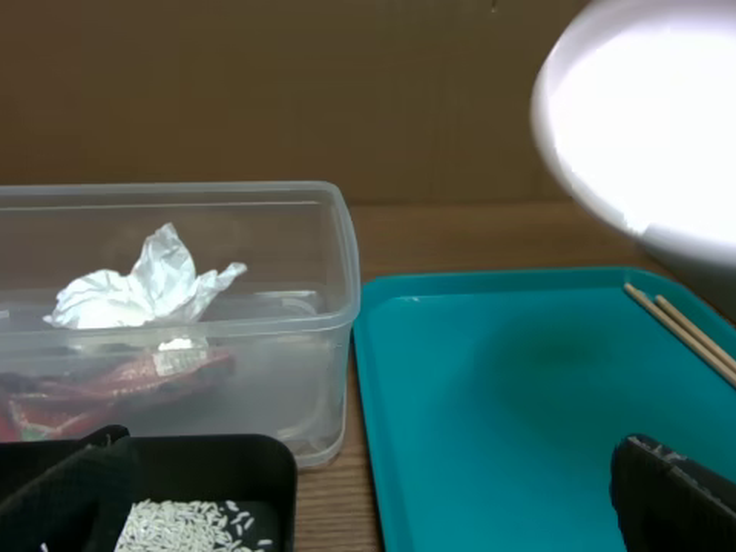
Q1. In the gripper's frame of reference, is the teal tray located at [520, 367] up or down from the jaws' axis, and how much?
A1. 15.1 centimetres down

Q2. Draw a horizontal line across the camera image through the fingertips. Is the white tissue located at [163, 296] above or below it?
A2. above

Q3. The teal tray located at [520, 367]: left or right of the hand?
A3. right

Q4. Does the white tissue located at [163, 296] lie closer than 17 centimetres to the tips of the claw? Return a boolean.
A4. false

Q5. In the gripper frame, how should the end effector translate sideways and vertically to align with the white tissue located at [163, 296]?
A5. 14.8 centimetres left, then 9.1 centimetres down

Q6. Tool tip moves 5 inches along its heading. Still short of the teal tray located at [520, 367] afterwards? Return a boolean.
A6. true

